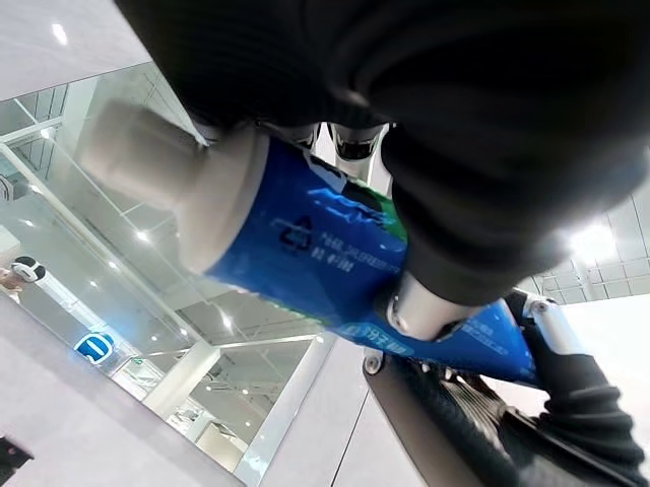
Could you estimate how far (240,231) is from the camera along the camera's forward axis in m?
0.078

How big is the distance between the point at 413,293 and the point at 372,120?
50 millimetres

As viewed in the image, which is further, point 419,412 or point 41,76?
point 41,76

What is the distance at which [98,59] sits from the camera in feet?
1.619

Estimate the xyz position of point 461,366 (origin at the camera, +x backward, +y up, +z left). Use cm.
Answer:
(-12.7, -4.2, -5.3)

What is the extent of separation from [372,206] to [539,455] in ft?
0.391

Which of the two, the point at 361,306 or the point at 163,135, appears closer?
the point at 163,135

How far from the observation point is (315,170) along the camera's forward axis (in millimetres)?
83

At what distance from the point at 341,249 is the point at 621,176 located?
2.30 inches

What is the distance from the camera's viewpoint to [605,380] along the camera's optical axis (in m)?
0.137

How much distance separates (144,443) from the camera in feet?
1.692

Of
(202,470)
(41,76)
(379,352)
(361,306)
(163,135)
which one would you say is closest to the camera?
(163,135)

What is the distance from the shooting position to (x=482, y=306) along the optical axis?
0.078m

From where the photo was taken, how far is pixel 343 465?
2.388ft

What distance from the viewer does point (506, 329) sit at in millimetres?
126

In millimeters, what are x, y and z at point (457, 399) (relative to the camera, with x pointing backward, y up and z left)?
(-125, -54, -50)

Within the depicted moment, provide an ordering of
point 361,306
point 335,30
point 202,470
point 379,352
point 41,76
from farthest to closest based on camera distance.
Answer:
point 202,470 → point 41,76 → point 379,352 → point 361,306 → point 335,30

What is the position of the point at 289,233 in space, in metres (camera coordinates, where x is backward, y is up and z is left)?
(-0.081, 0.008, 0.011)

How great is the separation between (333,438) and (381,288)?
0.817 meters

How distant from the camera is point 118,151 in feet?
0.220

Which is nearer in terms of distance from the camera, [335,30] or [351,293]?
[335,30]

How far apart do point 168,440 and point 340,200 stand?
62.6cm

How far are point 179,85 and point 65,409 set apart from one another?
1.885ft
